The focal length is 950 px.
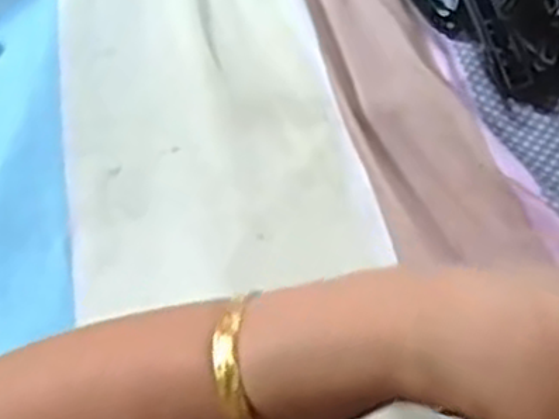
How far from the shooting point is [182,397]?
29.1 centimetres

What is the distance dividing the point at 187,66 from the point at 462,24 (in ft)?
0.49

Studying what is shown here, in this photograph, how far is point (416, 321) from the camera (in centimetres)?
26.1

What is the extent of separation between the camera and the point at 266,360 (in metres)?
0.28

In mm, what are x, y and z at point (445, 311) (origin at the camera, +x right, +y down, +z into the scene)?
(45, 28, 258)

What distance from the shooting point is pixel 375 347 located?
0.866 ft

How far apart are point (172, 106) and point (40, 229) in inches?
3.62

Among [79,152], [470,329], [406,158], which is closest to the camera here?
[470,329]

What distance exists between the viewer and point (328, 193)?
44.8 cm

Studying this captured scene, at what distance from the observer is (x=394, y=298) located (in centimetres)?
27.0

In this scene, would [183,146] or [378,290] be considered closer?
[378,290]

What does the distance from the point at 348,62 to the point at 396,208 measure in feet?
0.31

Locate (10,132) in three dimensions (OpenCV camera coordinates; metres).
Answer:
(-0.137, -0.040, 0.512)

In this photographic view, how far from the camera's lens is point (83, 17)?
559 mm

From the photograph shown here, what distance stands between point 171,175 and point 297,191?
0.213ft

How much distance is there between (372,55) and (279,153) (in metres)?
0.07

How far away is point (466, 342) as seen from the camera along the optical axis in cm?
25.1

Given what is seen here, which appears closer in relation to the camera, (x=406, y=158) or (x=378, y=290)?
(x=378, y=290)

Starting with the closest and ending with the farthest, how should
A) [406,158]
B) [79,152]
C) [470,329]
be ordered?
[470,329] < [406,158] < [79,152]

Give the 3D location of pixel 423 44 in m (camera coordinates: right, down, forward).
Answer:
(0.076, -0.087, 0.495)

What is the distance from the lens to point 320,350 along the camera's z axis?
0.902 ft

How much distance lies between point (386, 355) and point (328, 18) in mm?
290
